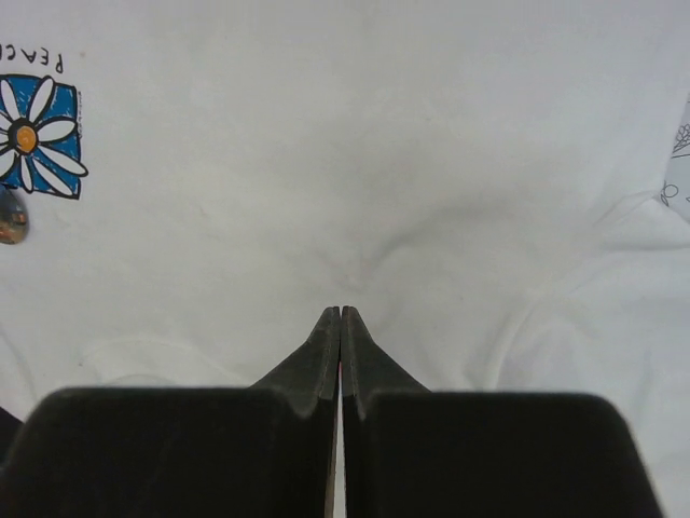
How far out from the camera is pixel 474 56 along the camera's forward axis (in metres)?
0.19

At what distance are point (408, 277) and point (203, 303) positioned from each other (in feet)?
0.42

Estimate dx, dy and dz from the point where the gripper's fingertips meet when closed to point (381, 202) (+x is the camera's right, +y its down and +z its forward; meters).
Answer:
(0.020, -0.051, 0.070)

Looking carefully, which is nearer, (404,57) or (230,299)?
(404,57)

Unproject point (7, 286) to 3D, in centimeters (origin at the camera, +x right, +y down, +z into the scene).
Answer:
(-24.3, 1.6, 30.0)

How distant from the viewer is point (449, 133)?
7.96 inches

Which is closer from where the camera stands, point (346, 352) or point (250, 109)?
point (346, 352)

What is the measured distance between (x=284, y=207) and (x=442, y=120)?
0.09m

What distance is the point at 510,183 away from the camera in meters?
0.20

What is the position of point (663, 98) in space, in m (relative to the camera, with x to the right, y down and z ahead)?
(0.136, -0.071, 0.179)

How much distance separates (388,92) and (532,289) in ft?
0.40

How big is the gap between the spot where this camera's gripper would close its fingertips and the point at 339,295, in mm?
92

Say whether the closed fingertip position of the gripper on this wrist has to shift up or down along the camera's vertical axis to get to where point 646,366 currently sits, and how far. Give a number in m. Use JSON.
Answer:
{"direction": "down", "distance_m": 0.033}

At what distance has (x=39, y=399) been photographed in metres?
0.33

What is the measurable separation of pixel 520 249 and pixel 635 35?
101 millimetres

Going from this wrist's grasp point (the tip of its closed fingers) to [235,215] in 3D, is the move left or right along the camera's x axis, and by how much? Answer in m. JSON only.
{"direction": "left", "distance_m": 0.061}

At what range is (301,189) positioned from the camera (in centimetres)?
22.8

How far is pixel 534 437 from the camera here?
32mm

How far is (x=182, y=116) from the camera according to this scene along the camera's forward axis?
23.2cm

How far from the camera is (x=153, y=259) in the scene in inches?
10.38

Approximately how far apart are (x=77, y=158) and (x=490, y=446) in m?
0.29

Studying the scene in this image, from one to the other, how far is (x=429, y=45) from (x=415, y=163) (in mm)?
53

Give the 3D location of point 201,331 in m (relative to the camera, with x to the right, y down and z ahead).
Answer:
(-0.093, 0.044, 0.271)

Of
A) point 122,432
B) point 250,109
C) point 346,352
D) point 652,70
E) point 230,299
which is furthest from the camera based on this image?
point 230,299

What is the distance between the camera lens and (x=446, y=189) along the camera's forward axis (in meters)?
0.21

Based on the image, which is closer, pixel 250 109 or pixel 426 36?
pixel 426 36

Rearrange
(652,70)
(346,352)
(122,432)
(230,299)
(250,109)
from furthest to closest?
(230,299) > (250,109) > (652,70) > (346,352) > (122,432)
